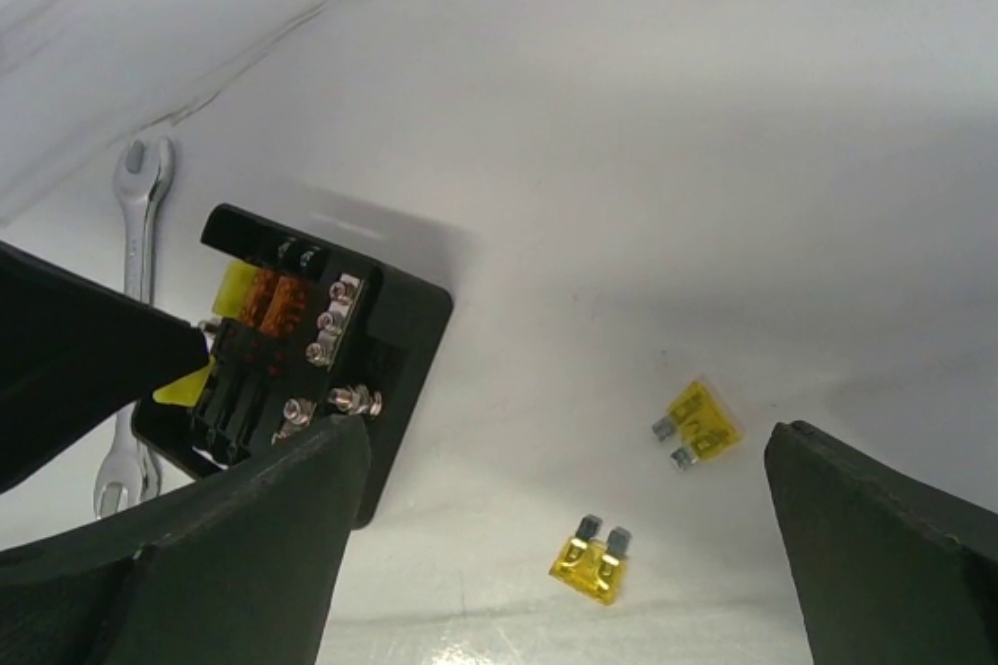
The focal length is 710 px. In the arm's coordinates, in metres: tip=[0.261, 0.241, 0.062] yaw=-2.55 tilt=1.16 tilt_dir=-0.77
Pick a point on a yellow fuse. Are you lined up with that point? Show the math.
Yellow fuse: pixel (588, 565)
Where the gripper would land if lowered straight down: (638, 454)
Offset right in the picture ≈ -0.015 m
Offset up in the picture ≈ -0.029 m
Picture right, in the arm's axes = (cos(yaw), sin(yaw)) = (cos(-2.55), sin(-2.55)) = (-0.830, -0.558)
Picture up, in the arm's axes = (-sin(yaw), cos(yaw)) = (0.558, -0.830)
Move = offset right × picture right + offset up × picture up = -0.015 × (-0.830, -0.558) + (-0.029) × (0.558, -0.830) = (-0.004, 0.032) m
New position = tip + move = (0.261, 0.241) + (-0.004, 0.032) = (0.257, 0.273) m
Distance to move = √((-0.004)² + 0.032²) = 0.032 m
Lined up (within 0.02 m)? 0.032 ≥ 0.02, so no
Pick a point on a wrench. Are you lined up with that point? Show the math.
Wrench: pixel (141, 182)
Where the gripper would land if lowered straight down: (638, 454)
Offset right in the picture ≈ -0.228 m
Offset up in the picture ≈ 0.127 m
Picture right, in the arm's axes = (cos(yaw), sin(yaw)) = (cos(-2.55), sin(-2.55)) = (-0.830, -0.558)
Picture up, in the arm's axes = (-sin(yaw), cos(yaw)) = (0.558, -0.830)
Move = offset right × picture right + offset up × picture up = -0.228 × (-0.830, -0.558) + 0.127 × (0.558, -0.830) = (0.260, 0.022) m
New position = tip + move = (0.261, 0.241) + (0.260, 0.022) = (0.521, 0.263) m
Distance to move = √(0.260² + 0.022²) = 0.261 m
Lined up (within 0.02 m)? 0.261 ≥ 0.02, so no
